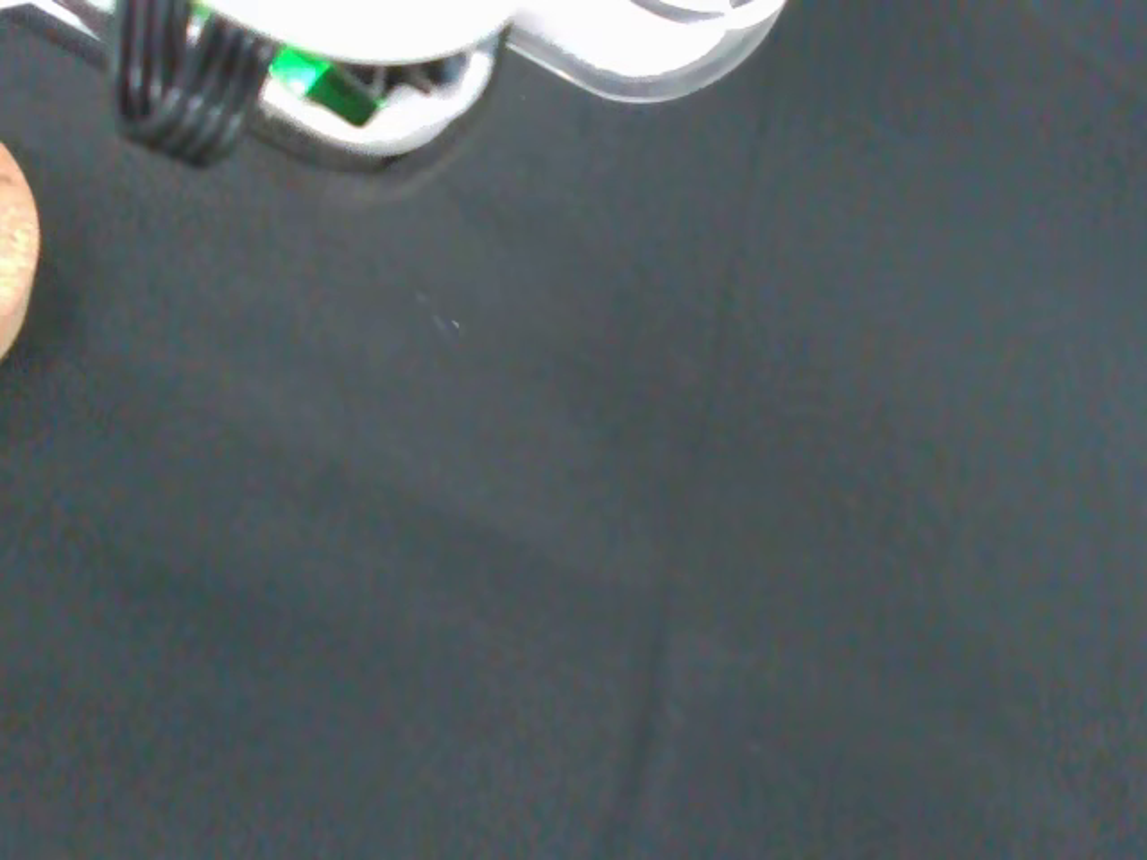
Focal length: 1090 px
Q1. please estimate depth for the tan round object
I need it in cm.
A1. Its depth is about 26.6 centimeters.

